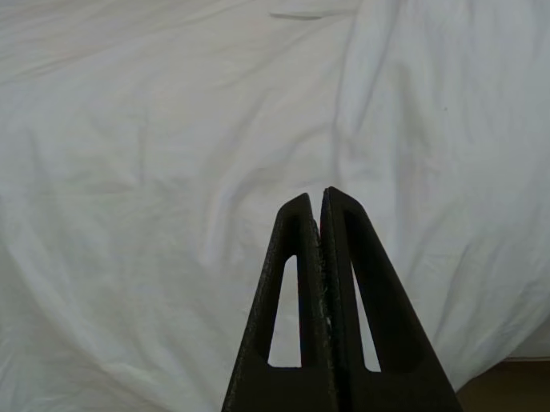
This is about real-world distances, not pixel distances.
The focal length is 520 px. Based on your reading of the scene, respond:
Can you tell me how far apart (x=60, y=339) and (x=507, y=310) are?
400 millimetres

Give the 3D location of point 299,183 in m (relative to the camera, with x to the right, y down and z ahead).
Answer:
(0.021, -0.019, 0.455)

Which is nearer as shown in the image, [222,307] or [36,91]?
[222,307]

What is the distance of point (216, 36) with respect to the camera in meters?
0.59

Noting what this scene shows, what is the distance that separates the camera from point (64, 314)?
18.89 inches

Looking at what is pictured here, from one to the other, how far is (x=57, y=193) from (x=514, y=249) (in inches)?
15.55

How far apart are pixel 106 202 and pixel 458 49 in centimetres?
33.0

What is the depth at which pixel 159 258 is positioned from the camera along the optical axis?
18.12 inches

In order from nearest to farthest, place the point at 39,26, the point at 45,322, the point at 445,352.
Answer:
the point at 445,352
the point at 45,322
the point at 39,26

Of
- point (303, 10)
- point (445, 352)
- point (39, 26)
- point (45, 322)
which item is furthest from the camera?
point (39, 26)

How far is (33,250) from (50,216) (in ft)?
0.12

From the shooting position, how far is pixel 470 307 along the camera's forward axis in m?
0.40

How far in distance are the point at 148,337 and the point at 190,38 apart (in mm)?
327

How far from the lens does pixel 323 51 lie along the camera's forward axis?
521mm

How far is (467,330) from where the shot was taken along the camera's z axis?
1.327 feet

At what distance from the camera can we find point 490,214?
38.6 cm

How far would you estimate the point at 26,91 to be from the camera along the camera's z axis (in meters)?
0.53

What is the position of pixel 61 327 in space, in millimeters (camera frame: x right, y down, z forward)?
(-201, 115, 481)

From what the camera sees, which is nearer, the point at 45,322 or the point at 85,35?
the point at 45,322

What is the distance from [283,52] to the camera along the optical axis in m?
0.54

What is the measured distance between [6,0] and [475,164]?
91.0cm

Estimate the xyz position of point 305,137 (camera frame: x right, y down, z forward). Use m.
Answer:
(0.027, -0.060, 0.464)

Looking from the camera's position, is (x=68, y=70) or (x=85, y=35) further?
(x=85, y=35)
